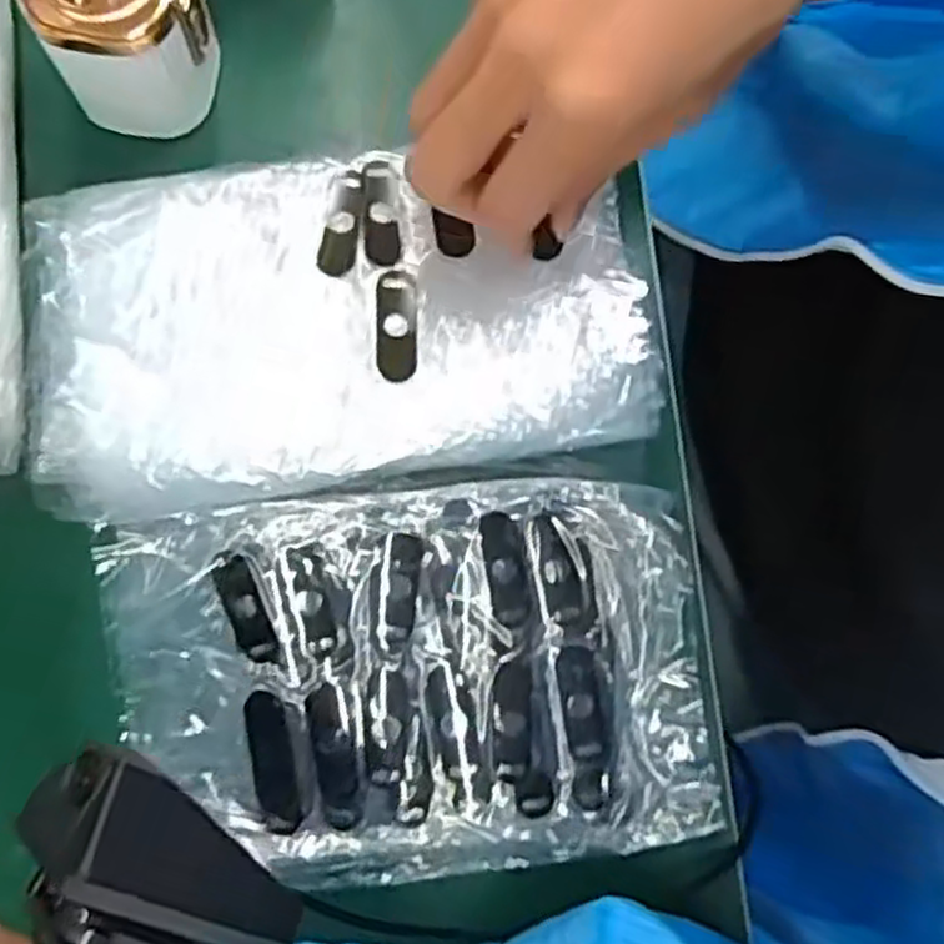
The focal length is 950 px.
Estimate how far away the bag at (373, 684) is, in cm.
33.6
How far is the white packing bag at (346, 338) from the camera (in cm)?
34.6
